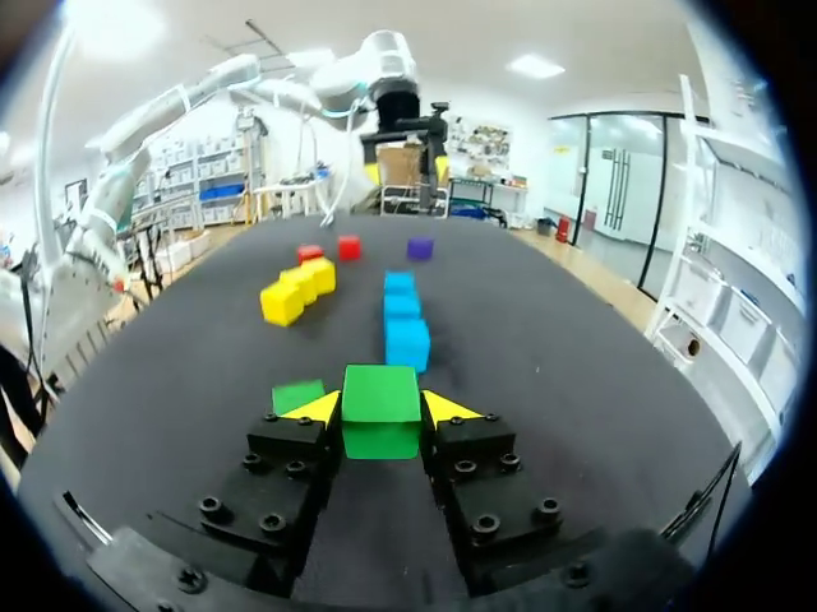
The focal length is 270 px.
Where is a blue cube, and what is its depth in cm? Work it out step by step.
Position in the image: (406, 334)
Edges: (386, 346), (429, 346)
Apparent span = 429 − 386 = 43 px
True span ≈ 3.1 cm
Depth = focal length × true span / apparent span = 270 × 3.1 / 43 = 19.5 cm
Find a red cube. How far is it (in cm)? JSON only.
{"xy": [347, 242], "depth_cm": 39.7}
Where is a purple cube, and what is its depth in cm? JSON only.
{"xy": [421, 247], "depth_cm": 41.5}
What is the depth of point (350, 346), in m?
0.229
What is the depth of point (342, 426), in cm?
8.7
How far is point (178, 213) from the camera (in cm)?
360.6
